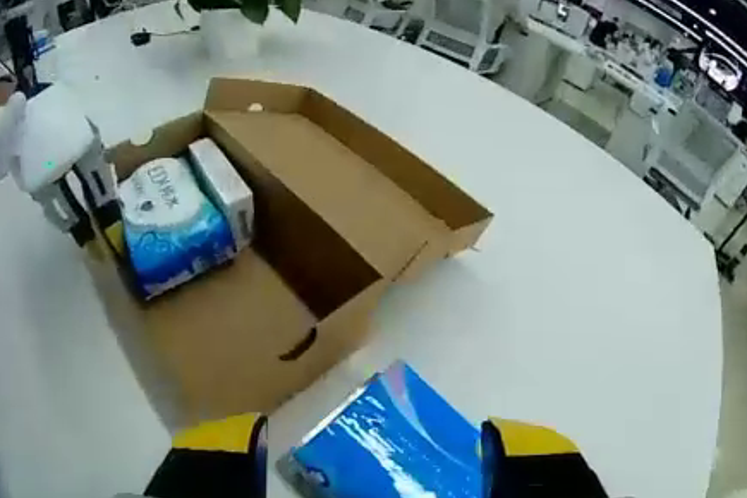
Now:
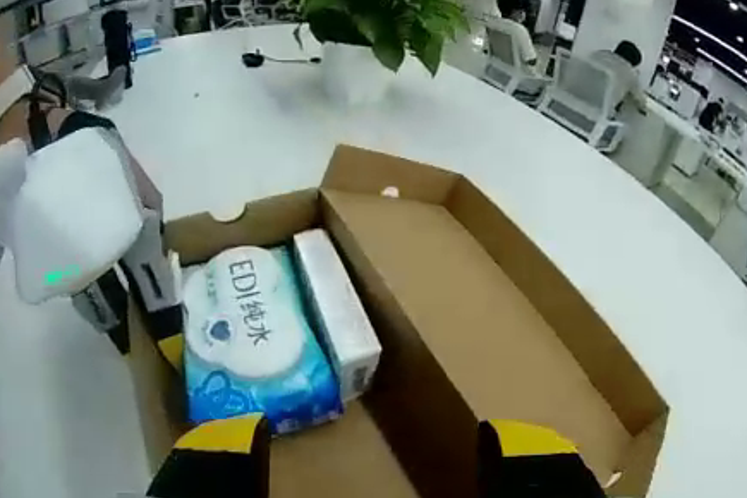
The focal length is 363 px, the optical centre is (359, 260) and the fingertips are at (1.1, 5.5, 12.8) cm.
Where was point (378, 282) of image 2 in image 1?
[250, 159]
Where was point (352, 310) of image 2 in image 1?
[232, 178]
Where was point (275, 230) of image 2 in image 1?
[176, 144]
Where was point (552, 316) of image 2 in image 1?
[390, 172]
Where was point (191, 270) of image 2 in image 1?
[121, 181]
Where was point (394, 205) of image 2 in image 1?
[260, 116]
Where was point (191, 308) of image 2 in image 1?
[125, 200]
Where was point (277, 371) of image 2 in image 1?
[186, 220]
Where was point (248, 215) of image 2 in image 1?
[156, 137]
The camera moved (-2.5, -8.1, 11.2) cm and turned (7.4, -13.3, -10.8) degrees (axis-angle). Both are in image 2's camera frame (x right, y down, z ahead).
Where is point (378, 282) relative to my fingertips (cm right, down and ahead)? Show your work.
Same point in image 1: (250, 159)
Lens distortion: too large to triangulate
Depth by eye ≈ 22.5 cm
Right of the camera = (x - centre x) · depth / focal length = (378 - 359) · 22.5 / 363 = 1.2 cm
Down from the camera = (y - centre y) · depth / focal length = (282 - 260) · 22.5 / 363 = 1.4 cm
Offset = (right, down, depth) - fingertips = (1.2, 1.4, 22.5) - (1.1, 5.5, 12.8) = (0.1, -4.1, 9.7) cm
Would closing now pinch that exact spot? no
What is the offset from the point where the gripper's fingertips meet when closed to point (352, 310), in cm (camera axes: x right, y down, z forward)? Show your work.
Same point in image 1: (232, 178)
Lens distortion: too large to triangulate
Depth by eye ≈ 23.3 cm
Right of the camera = (x - centre x) · depth / focal length = (352 - 359) · 23.3 / 363 = -0.4 cm
Down from the camera = (y - centre y) · depth / focal length = (310 - 260) · 23.3 / 363 = 3.2 cm
Offset = (right, down, depth) - fingertips = (-0.4, 3.2, 23.3) - (1.1, 5.5, 12.8) = (-1.5, -2.3, 10.5) cm
Would closing now pinch that exact spot? no
